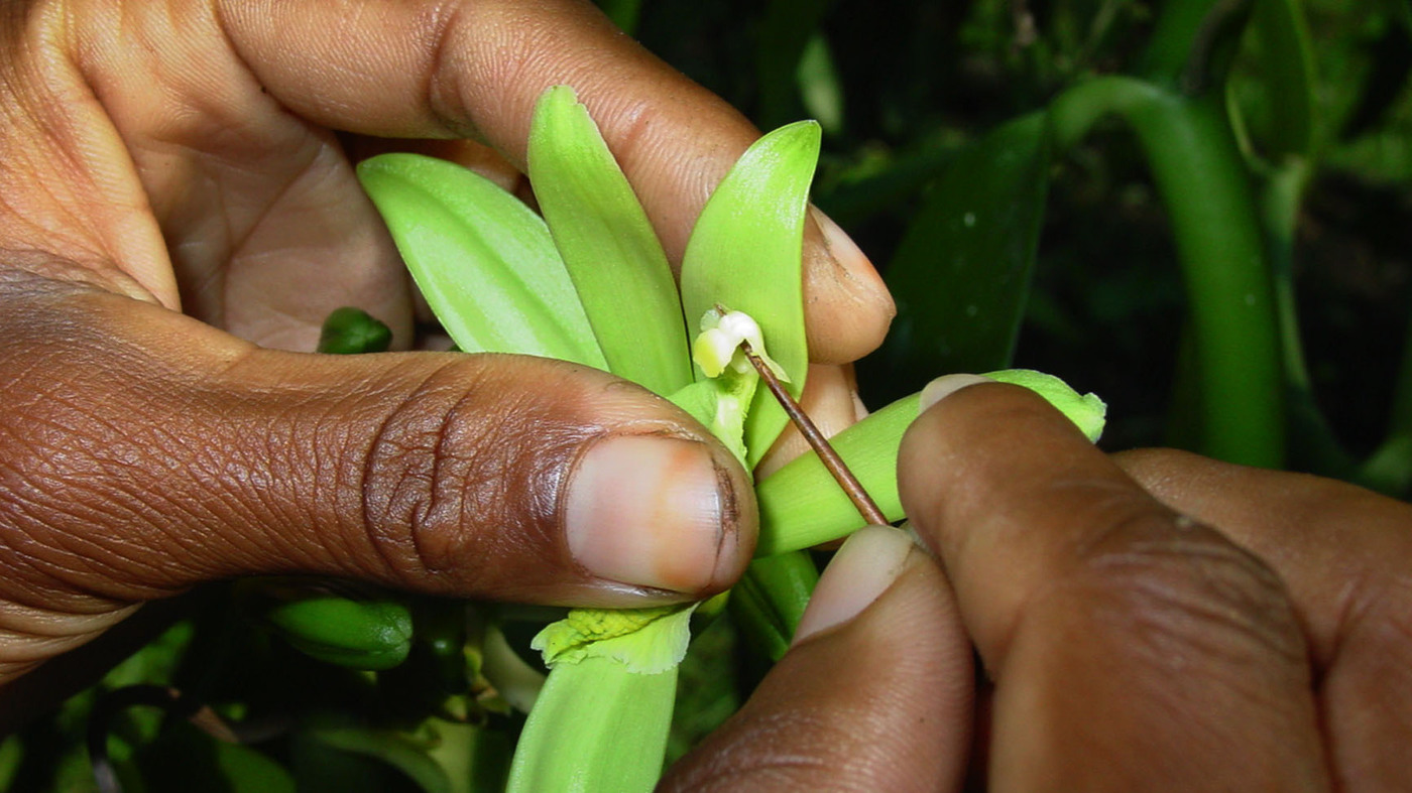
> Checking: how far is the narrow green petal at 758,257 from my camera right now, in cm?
16.9
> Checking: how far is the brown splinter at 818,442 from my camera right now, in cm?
16.6
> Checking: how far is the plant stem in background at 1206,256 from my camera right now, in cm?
22.6
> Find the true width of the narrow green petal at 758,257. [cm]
1.2
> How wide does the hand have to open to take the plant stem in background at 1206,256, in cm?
1.2
